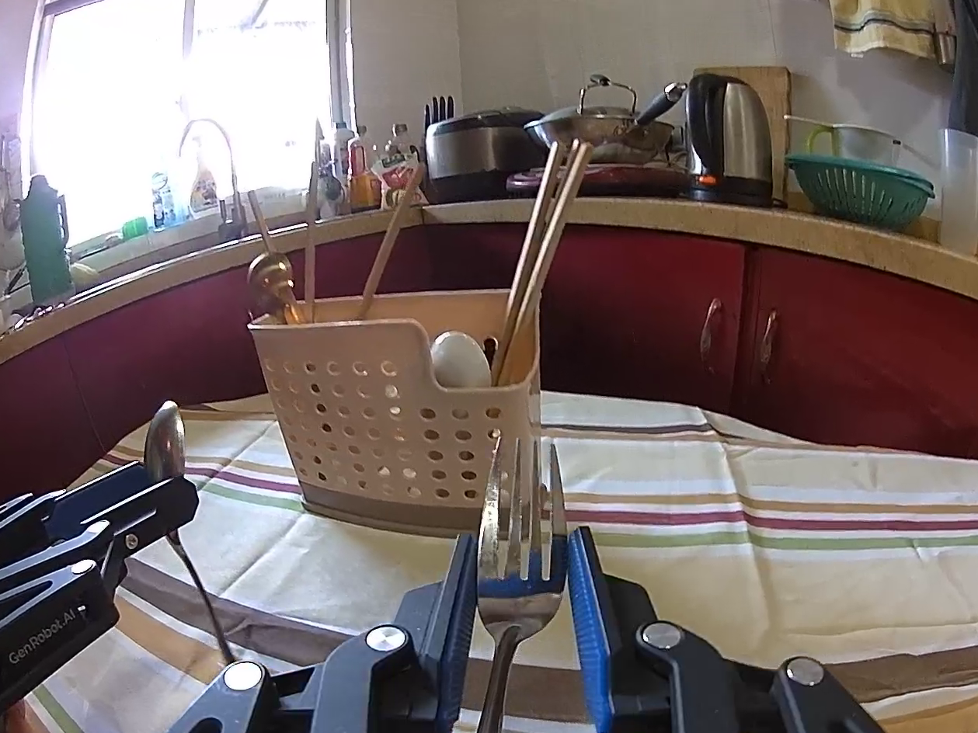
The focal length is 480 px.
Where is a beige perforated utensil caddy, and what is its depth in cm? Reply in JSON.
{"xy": [385, 447], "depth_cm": 28.1}
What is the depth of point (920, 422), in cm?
42.8
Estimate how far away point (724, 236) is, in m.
0.507
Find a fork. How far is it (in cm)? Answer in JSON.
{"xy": [519, 605], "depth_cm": 10.7}
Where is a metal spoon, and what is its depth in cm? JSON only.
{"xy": [165, 436], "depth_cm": 15.5}
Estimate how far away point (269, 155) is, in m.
1.171
